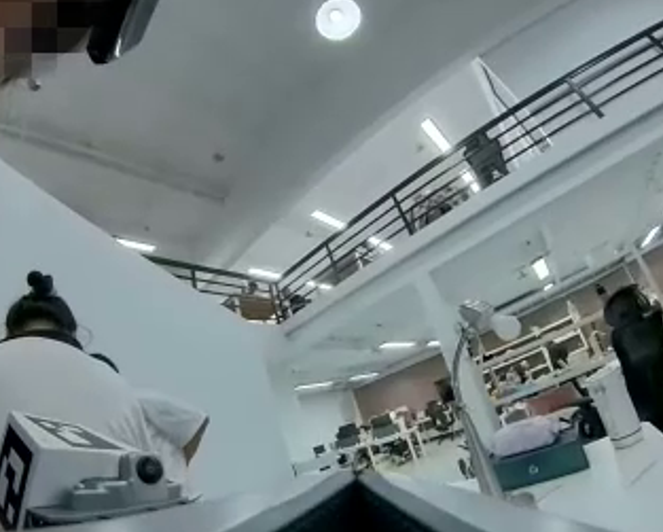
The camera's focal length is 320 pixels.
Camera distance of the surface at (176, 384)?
About 1.85m
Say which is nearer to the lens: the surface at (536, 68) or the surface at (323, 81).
The surface at (536, 68)
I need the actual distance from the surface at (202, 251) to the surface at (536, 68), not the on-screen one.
About 7.13m
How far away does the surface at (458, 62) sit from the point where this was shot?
About 3.97m
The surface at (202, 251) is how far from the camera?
About 7.32m
